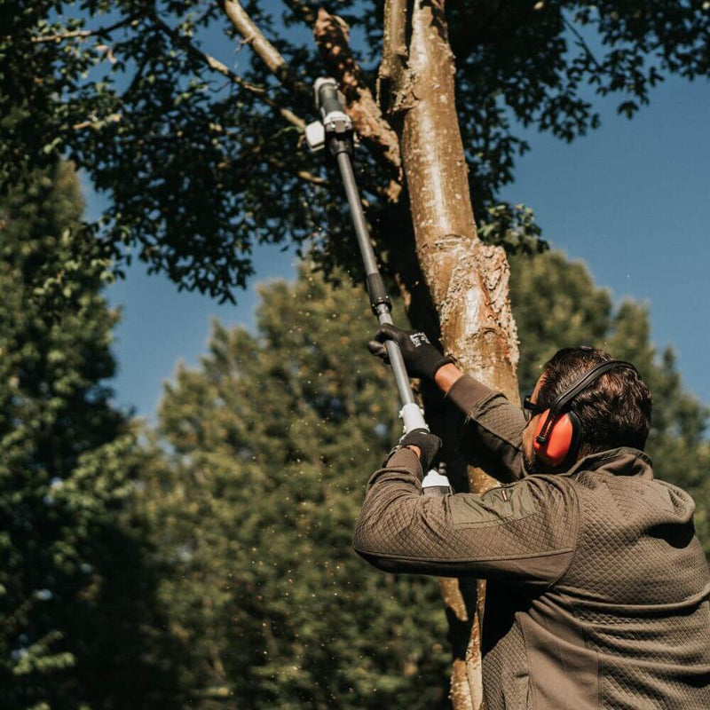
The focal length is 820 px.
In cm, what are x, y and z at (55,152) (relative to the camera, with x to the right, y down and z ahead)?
(-293, -199, 808)

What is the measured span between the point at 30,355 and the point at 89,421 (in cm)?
271

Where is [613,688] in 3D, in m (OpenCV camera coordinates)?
(0.69, 0.89, 2.19)

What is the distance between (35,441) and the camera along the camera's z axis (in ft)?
67.3

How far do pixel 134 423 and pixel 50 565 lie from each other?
553 cm

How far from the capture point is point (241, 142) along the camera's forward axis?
8477 millimetres

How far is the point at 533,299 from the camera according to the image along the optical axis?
24719mm

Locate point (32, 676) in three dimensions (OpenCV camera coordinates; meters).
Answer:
(-7.44, 7.42, 19.02)

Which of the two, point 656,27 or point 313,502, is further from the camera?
point 313,502

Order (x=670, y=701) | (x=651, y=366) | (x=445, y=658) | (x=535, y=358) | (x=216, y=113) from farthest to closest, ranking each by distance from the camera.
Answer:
(x=651, y=366) > (x=535, y=358) > (x=445, y=658) > (x=216, y=113) > (x=670, y=701)

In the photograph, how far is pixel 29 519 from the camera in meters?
19.7

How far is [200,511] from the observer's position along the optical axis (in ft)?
89.5

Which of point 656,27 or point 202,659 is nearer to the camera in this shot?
point 656,27

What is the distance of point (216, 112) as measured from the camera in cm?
827

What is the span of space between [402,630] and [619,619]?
1784cm

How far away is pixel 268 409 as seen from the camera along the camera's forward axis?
961 inches

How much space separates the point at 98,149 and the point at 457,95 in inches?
143

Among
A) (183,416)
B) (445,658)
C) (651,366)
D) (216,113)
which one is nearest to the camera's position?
(216,113)

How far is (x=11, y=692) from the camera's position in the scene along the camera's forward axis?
60.1 feet

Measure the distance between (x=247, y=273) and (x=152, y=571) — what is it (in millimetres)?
18071

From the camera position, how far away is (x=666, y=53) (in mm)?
8602

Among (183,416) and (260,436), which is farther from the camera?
(183,416)

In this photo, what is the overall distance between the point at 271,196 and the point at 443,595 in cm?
484
